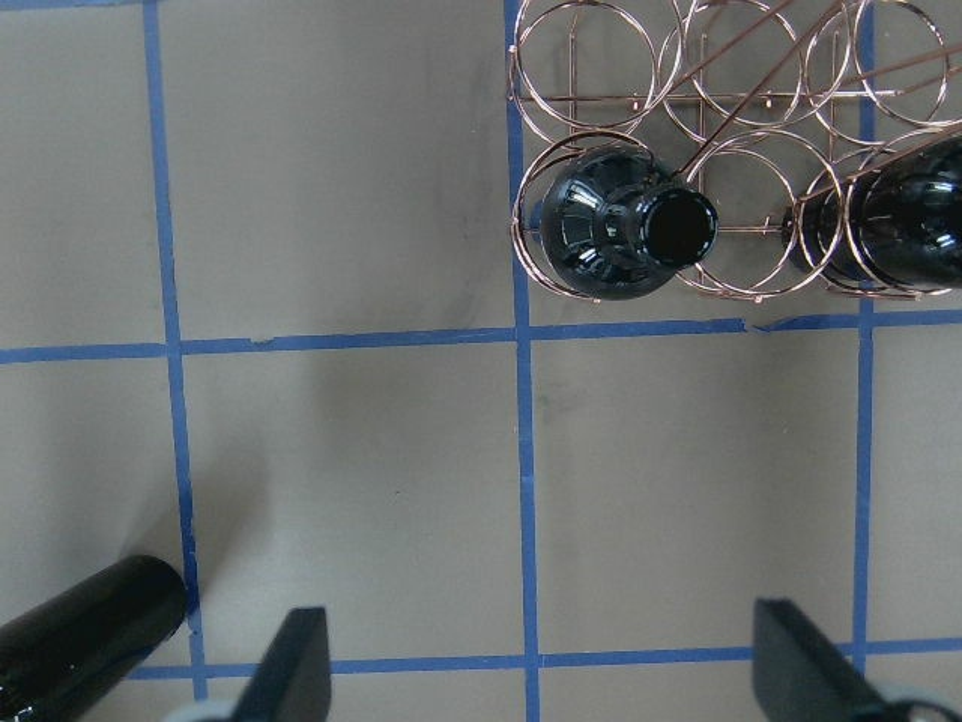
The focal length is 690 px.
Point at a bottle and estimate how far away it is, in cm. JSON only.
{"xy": [647, 226], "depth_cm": 22.8}
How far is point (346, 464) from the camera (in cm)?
49.3
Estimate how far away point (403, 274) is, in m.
0.479
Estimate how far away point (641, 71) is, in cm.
46.5
